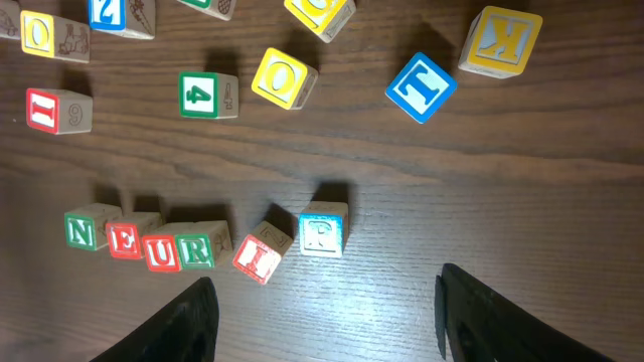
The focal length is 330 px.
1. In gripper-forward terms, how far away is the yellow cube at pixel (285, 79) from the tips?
14.0 centimeters
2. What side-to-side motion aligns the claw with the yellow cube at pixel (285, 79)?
2.2 centimeters left
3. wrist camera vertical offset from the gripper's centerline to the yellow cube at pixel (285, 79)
4.3 centimeters up
